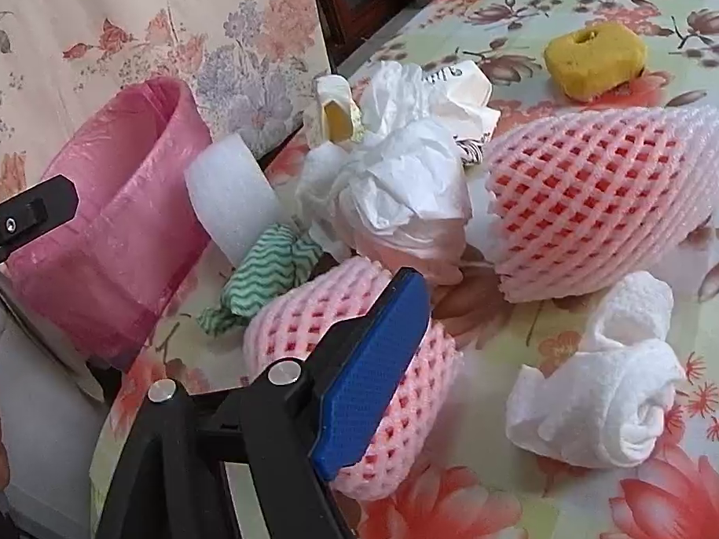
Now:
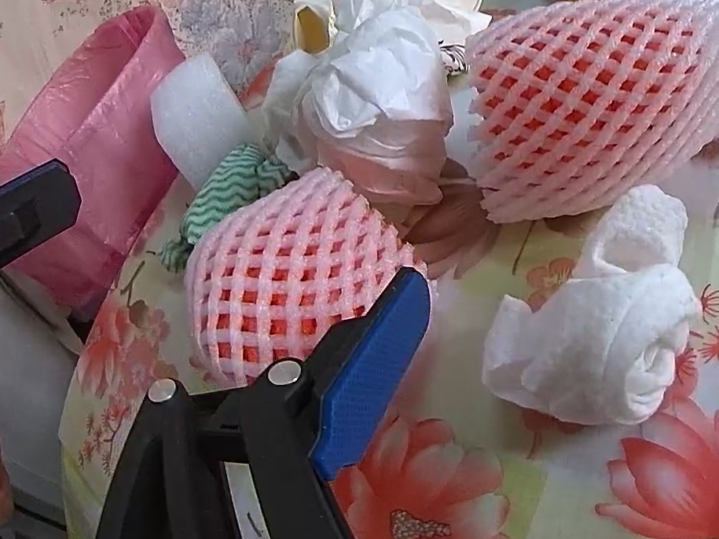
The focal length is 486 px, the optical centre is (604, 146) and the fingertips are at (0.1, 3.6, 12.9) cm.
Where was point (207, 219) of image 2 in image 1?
[249, 293]
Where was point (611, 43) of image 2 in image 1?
[607, 155]
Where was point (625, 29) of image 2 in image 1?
[619, 142]
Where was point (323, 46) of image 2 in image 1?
[347, 136]
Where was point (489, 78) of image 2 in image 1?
[505, 184]
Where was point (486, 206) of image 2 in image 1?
[502, 289]
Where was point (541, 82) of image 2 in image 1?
[548, 188]
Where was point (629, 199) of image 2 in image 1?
[624, 284]
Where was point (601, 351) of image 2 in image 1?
[602, 409]
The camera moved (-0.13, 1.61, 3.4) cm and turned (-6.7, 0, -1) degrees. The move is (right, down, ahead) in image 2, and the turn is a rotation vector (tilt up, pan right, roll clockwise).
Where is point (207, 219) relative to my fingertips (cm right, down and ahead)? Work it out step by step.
Same point in image 1: (249, 293)
Lens distortion: too large to triangulate
Depth ≈ 16.9 cm
Right of the camera ≈ -18.6 cm
Down from the camera ≈ 3.4 cm
From the fingertips = (right, down, depth) - fingertips = (-18.6, 3.4, 16.9) - (0.1, 3.6, 12.9) = (-18.7, -0.2, 4.0) cm
Is that point where the fingertips would close? no
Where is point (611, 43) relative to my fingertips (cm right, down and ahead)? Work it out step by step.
Same point in image 1: (607, 155)
Lens distortion: small
With the camera's turn undone = (607, 155) rotated by (6.7, 0, 1) degrees = (607, 98)
Disparity in y = 98 - 43 = 55 px
Pixels from centre = 98 - 146 = -48 px
Depth = (focal length * move down - pixels from centre * move ahead) / disparity = (486 * 1.61 - (-48) * 3.4) / 55 = (782.46 - (-163.2)) / 55 = 945.66 / 55 = 17.2 cm
Right of the camera = (x - centre x) * depth / focal length = (611 - 604) * 17.2 / 486 = 0.2 cm
Down from the camera = (y - centre y) * depth / focal length = (43 - 146) * 17.2 / 486 = -3.6 cm
From the fingertips = (right, down, depth) - fingertips = (0.2, -3.6, 17.2) - (0.1, 3.6, 12.9) = (0.1, -7.2, 4.3) cm
Is that point where the fingertips would close? no
